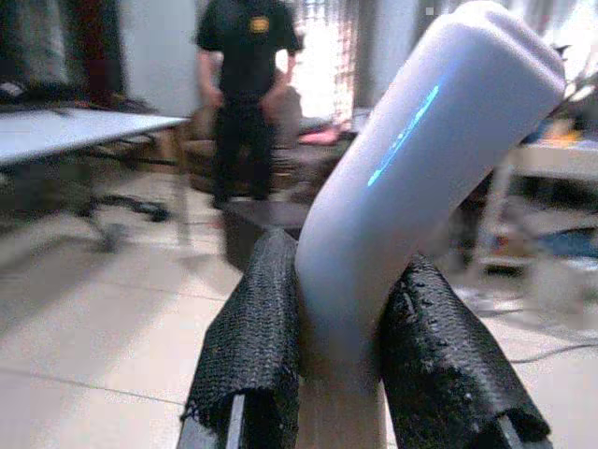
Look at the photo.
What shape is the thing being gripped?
Long, rounded and bent
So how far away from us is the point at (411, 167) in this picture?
6.4 cm.
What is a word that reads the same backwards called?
A palindrome
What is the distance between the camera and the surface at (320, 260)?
7.0 cm.
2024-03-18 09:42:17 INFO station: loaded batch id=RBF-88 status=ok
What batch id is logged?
The logged batch id is RBF-88.
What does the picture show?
Two black gripper fingers hold a pale, bent object in a room with a tiled floor, a table and someone in dark clothes standing in the background.
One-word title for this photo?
Grip
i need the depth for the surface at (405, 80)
6.8 cm.
